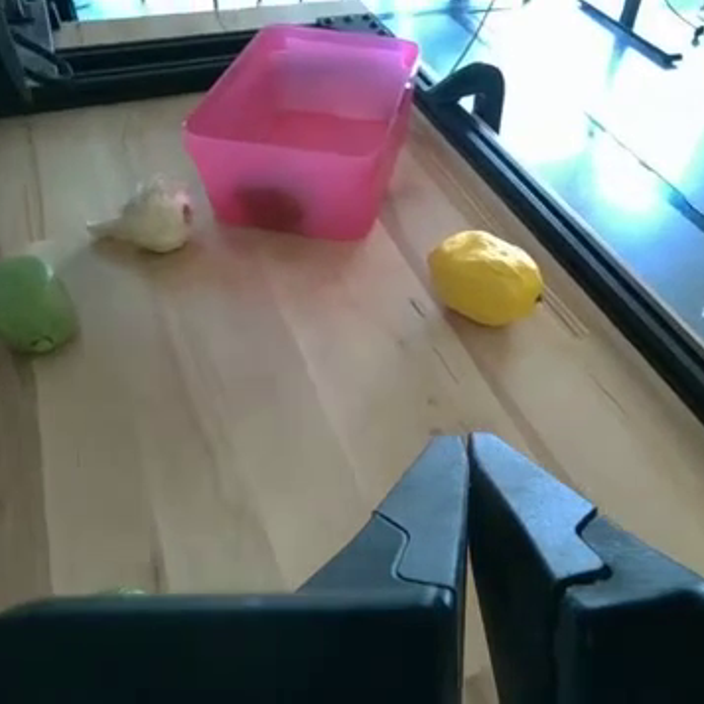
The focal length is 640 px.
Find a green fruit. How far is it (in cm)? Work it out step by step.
Pixel: (22, 300)
Opposite edges: (0, 261), (51, 350)
Apparent size = sqrt((51 - 0)^2 + (350 - 261)^2) = 103 px
Physical size: about 5.3 cm
Distance from the camera = focal length * physical size / apparent size = 640 * 5.3 / 103 = 32.9 cm
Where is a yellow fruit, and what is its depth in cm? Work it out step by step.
Pixel: (488, 279)
Opposite edges: (432, 252), (534, 303)
Apparent size = sqrt((534 - 432)^2 + (303 - 252)^2) = 114 px
Physical size: about 6.5 cm
Distance from the camera = focal length * physical size / apparent size = 640 * 6.5 / 114 = 36.5 cm
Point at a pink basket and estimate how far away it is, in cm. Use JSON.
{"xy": [294, 129], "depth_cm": 51.2}
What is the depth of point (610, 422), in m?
0.34
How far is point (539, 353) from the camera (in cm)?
37.0
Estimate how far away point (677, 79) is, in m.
2.77
